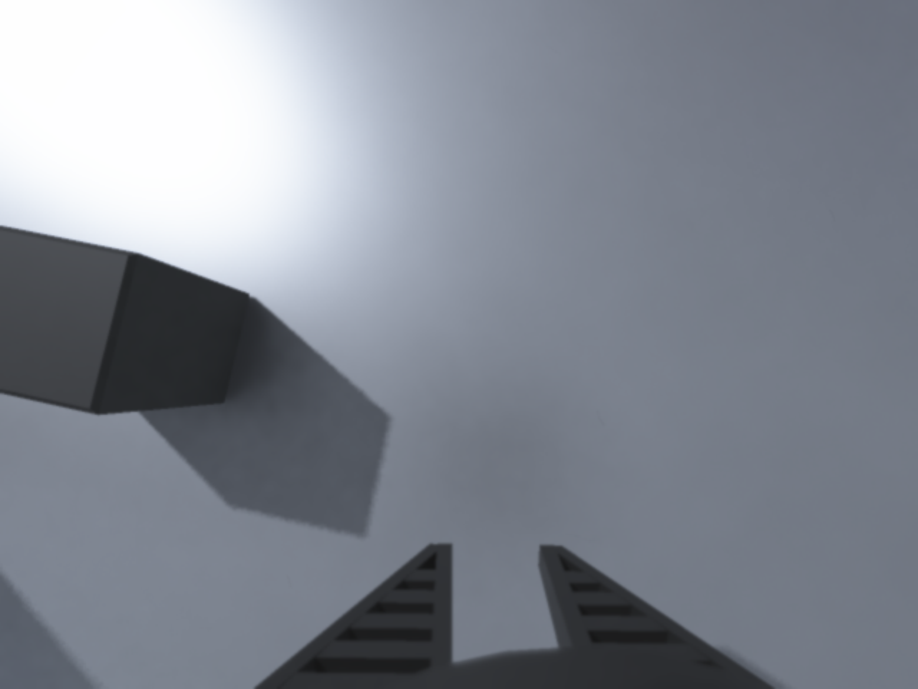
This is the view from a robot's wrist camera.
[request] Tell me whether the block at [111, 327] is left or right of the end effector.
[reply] left
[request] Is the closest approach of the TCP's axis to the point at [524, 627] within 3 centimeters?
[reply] No.
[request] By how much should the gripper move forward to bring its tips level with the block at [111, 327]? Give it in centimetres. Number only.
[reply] 2.2
